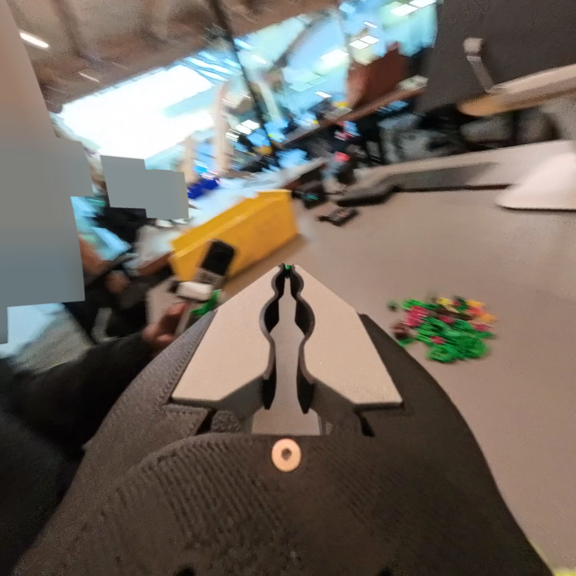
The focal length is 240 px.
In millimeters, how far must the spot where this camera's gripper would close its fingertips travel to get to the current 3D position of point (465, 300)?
197

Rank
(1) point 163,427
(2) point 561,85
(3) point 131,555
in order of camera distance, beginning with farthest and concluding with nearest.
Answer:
(2) point 561,85, (1) point 163,427, (3) point 131,555

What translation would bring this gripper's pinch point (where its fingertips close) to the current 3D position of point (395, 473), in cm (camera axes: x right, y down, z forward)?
(2.1, 5.1, -10.5)

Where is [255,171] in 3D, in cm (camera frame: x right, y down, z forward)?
(-65.5, -232.4, 481.8)

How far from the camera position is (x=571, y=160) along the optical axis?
0.350 meters

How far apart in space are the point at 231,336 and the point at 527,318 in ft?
0.839

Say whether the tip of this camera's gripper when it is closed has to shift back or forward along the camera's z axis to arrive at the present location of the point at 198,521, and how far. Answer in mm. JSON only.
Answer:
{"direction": "back", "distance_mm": 111}

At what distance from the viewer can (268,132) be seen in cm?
153.8

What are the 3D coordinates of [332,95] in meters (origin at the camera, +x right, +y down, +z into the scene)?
(0.721, -3.140, 3.937)

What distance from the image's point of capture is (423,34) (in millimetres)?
4210

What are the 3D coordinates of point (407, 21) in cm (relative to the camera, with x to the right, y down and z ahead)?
(210.8, -470.6, 426.2)

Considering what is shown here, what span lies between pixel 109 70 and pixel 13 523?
6.511 meters

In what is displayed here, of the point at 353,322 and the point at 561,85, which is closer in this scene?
the point at 353,322

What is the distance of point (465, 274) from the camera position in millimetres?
271

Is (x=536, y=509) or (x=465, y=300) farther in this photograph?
(x=465, y=300)

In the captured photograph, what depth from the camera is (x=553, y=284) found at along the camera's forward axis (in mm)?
220

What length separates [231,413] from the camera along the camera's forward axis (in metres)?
0.060

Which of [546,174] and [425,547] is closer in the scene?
[425,547]

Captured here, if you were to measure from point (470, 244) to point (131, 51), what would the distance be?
6539 mm

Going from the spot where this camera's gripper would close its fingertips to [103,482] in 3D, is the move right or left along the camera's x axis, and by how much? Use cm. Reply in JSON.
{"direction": "left", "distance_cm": 3.7}

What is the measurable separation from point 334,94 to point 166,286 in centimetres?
473.9

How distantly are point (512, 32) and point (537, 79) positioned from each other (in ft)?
0.245

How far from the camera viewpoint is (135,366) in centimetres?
31.9

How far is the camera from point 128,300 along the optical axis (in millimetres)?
1058

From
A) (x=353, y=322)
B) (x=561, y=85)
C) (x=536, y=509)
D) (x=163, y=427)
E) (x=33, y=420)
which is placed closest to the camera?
(x=163, y=427)

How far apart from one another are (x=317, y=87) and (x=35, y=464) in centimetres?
636.4

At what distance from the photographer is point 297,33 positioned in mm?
4648
